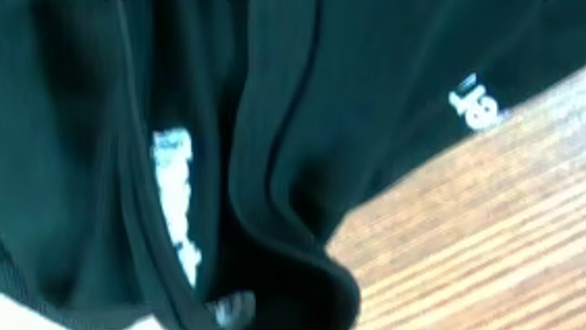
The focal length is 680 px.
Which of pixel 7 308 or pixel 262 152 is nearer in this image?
pixel 262 152

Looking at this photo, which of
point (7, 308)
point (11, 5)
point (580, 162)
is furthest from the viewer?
point (580, 162)

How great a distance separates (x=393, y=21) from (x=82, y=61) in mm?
69

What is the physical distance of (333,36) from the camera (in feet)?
0.490

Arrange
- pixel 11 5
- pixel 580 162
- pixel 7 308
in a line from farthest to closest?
pixel 580 162 > pixel 7 308 > pixel 11 5

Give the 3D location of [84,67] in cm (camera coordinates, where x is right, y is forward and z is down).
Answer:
(-4.5, 14.0, -2.1)

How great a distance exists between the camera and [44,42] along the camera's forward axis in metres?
0.137

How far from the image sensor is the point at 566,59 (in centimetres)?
19.2

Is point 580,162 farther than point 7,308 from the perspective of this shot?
Yes

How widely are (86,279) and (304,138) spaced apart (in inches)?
2.31

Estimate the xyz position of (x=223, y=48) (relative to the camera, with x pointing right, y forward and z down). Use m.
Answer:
(-0.016, 0.147, -0.025)

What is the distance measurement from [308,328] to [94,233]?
5.4 centimetres

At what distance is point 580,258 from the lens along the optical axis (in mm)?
241

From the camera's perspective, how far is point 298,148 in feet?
0.509

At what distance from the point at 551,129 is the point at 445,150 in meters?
0.040

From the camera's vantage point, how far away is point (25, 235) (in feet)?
0.463

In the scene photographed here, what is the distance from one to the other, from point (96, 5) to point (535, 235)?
16.2 cm

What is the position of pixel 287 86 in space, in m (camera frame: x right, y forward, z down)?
(-0.002, 0.149, -0.017)

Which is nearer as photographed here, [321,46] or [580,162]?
[321,46]

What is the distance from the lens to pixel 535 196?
22.3 cm

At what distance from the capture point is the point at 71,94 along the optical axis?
0.139 m

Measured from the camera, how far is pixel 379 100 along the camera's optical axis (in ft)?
0.523
